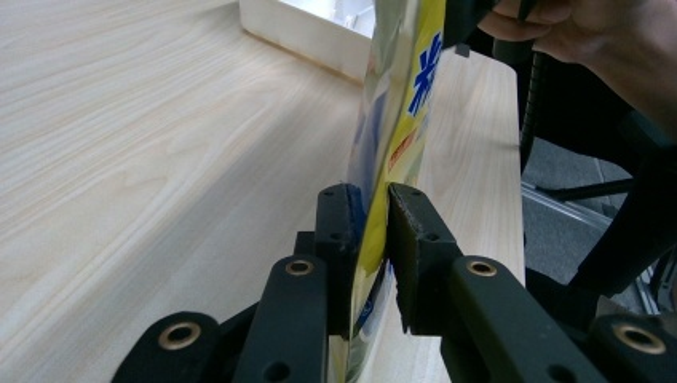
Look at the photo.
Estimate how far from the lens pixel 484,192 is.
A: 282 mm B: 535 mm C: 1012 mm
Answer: A
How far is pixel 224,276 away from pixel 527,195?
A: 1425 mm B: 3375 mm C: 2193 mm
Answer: A
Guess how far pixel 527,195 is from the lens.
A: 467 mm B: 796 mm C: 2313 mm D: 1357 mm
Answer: D
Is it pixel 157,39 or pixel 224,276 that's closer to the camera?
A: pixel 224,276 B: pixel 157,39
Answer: A
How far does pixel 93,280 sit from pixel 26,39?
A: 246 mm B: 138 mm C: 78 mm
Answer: A
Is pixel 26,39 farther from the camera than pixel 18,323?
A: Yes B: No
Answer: A
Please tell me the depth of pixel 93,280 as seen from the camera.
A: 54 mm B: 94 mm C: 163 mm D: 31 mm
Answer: C
